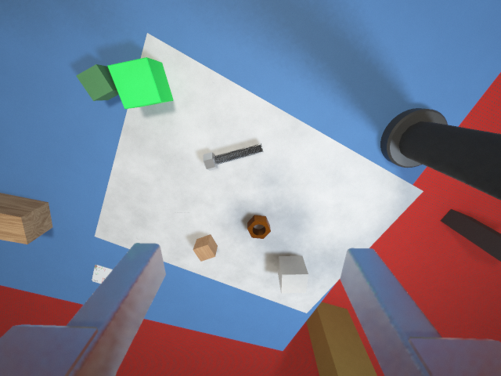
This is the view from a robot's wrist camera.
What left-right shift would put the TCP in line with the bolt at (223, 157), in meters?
left by 0.050
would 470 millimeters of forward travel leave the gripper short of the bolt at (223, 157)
no
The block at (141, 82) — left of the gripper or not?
yes
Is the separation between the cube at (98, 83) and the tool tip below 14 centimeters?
no
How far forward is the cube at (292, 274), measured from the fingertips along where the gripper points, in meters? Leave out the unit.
0.230
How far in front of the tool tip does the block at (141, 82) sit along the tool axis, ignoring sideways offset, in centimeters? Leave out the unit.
21.8
